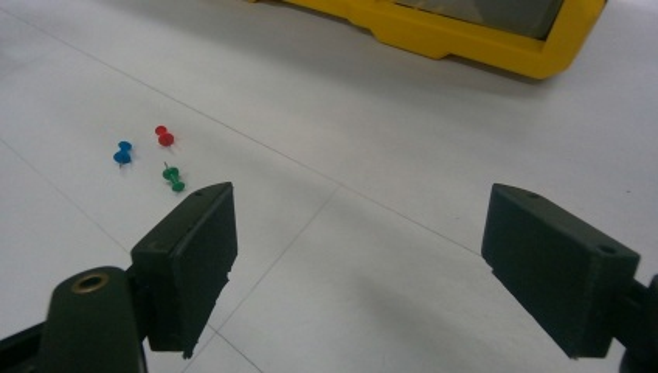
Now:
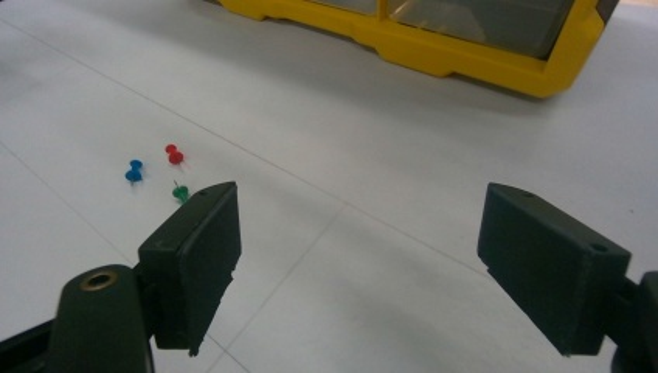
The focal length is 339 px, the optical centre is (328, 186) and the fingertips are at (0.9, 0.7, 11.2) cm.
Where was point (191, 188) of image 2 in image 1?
[181, 170]
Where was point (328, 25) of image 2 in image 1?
[322, 6]
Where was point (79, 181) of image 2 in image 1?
[66, 163]
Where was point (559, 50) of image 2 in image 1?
[557, 30]
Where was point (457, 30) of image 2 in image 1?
[454, 10]
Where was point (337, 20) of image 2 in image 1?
[332, 1]
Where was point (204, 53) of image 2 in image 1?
[195, 35]
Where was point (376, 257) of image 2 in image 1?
[371, 237]
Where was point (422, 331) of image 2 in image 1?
[418, 311]
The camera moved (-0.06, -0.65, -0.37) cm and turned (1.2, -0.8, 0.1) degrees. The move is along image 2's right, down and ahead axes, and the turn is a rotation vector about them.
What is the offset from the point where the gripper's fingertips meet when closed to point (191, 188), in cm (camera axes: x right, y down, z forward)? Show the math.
In image 1: (181, 170)
Lens distortion: small
Without the rotation = (181, 170) rotated by (-1.2, 0.8, -0.1) degrees = (187, 177)
Shift in y = 177 − 188 = -11 px
Pixels from centre = 177 − 186 = -9 px
Depth = (focal length × move down − pixels from centre × move ahead) / shift = (339 × (-0.65) − (-9) × (-0.37)) / (-11) = (-220.35 − 3.33) / (-11) = -223.68 / (-11) = 20.3 cm
Right of the camera = (x − centre x) × depth / focal length = (191 − 328) × 20.3 / 339 = -8.2 cm
Down from the camera = (y − centre y) × depth / focal length = (188 − 186) × 20.3 / 339 = 0.1 cm
From the fingertips = (right, down, depth) − fingertips = (-8.2, 0.1, 20.3) − (0.9, 0.7, 11.2) = (-9.1, -0.6, 9.1) cm
Between the fingers? no
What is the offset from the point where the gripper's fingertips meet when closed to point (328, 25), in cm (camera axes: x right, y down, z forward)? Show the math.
In image 1: (322, 6)
Lens distortion: small
Without the rotation = (322, 6) rotated by (-1.2, 0.8, -0.1) degrees = (326, 15)
Shift in y = 15 − 25 = -10 px
Pixels from centre = 15 − 186 = -171 px
Depth = (focal length × move down − pixels from centre × move ahead) / shift = (339 × (-0.65) − (-171) × (-0.37)) / (-10) = (-220.35 − 63.27) / (-10) = -283.62 / (-10) = 28.4 cm
Right of the camera = (x − centre x) × depth / focal length = (328 − 328) × 28.4 / 339 = 0.0 cm
Down from the camera = (y − centre y) × depth / focal length = (25 − 186) × 28.4 / 339 = -13.5 cm
From the fingertips = (right, down, depth) − fingertips = (0.0, -13.5, 28.4) − (0.9, 0.7, 11.2) = (-0.9, -14.2, 17.2) cm
Between the fingers? no
